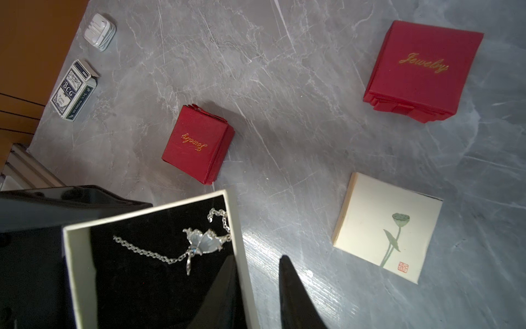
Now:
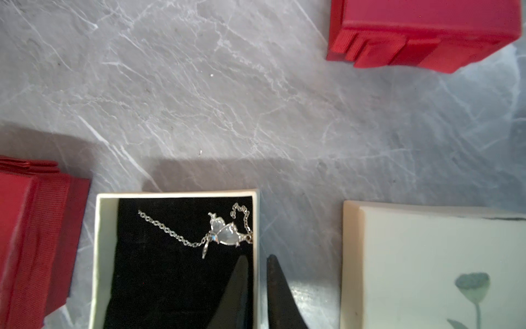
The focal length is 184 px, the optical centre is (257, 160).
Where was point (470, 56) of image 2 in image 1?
[431, 117]
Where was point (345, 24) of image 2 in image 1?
[369, 91]
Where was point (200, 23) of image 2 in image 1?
[301, 69]
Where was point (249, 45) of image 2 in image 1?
[324, 85]
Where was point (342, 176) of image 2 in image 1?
[355, 160]
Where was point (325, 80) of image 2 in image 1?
[359, 111]
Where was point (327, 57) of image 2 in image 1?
[363, 100]
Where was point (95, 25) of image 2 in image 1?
[250, 60]
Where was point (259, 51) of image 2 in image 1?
[328, 89]
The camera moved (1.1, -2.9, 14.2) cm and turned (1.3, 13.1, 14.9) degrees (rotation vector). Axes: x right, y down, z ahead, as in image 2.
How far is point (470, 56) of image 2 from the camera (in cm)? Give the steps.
Same point in image 1: (431, 117)
Lens distortion: small, but non-square pixels can throw off triangulation
Depth ~ 9.7 cm
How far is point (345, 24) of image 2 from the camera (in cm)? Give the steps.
Same point in image 1: (369, 91)
Lens distortion: small, but non-square pixels can throw off triangulation
Depth ~ 9.3 cm
